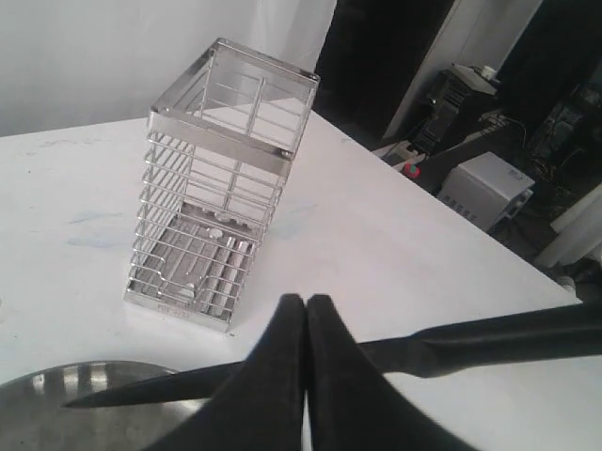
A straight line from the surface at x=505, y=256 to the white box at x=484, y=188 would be 1.42 m long.
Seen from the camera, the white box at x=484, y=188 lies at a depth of 2.04 m.
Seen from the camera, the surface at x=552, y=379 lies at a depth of 0.52 m.
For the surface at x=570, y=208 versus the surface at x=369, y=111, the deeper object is the surface at x=369, y=111.
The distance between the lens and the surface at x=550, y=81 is 3.03 m.
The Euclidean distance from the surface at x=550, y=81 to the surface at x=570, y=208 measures 1.34 m.
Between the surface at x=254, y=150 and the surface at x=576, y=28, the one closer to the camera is the surface at x=254, y=150.
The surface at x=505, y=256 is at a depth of 0.72 m.
